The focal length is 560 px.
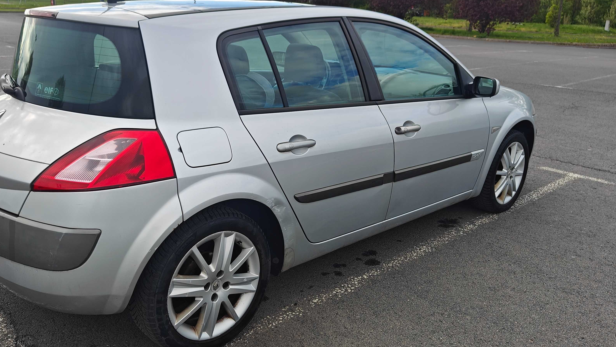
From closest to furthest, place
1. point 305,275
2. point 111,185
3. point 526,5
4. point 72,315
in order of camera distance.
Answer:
point 111,185 → point 72,315 → point 305,275 → point 526,5

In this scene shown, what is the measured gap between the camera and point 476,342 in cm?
278

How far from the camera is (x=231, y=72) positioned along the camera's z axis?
259cm

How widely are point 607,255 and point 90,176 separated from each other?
11.1ft

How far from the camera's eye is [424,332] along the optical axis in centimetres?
285

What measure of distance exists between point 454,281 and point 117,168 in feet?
7.03

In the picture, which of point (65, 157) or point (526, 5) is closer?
point (65, 157)

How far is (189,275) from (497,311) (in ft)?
5.56

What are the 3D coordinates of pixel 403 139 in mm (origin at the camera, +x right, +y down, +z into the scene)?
(553, -197, 3266)

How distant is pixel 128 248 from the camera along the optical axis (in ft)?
7.29

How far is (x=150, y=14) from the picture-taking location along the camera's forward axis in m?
2.54

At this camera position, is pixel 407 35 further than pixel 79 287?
Yes

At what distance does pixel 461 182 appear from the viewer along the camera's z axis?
3943 mm

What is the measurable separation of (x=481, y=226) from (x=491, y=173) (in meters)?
0.41

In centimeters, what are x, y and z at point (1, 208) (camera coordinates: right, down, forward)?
(-127, 14, 226)

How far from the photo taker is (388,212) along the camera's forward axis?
3.38 m

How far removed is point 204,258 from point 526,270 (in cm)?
216

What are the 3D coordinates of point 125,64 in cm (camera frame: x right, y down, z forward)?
(-78, -47, 235)

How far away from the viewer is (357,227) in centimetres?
322

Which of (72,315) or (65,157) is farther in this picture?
(72,315)

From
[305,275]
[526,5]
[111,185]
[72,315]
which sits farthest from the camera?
[526,5]

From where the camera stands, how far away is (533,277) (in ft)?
11.4

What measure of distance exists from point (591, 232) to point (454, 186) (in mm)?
1205
